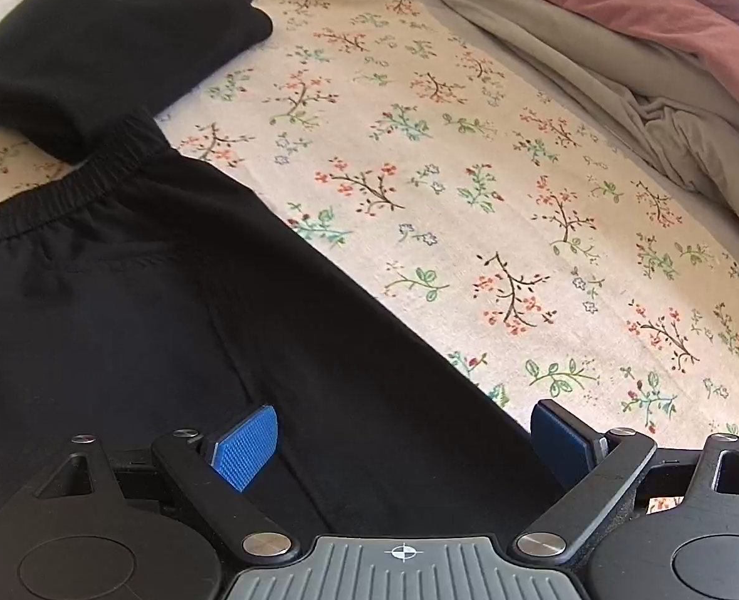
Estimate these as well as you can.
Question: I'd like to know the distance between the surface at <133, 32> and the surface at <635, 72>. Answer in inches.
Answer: 19.1 in.

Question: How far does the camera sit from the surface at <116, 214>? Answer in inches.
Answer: 8.8 in.

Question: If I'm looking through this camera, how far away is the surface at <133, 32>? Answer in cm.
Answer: 30.6 cm.

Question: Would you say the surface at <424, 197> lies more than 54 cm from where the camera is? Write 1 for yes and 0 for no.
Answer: 0

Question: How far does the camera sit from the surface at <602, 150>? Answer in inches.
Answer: 14.7 in.

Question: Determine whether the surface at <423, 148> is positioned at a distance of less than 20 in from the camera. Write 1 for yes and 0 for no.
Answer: 1

